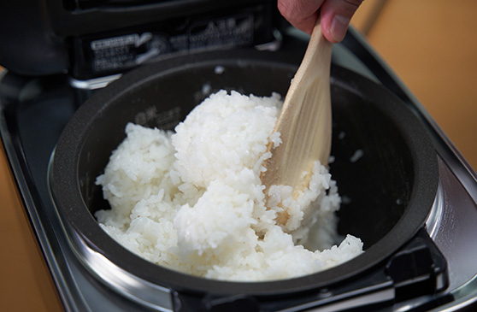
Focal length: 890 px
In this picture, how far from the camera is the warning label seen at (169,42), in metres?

0.606

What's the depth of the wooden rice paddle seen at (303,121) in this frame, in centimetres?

53.5

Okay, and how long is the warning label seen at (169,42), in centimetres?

11.2

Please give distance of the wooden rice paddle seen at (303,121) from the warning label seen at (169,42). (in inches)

4.9

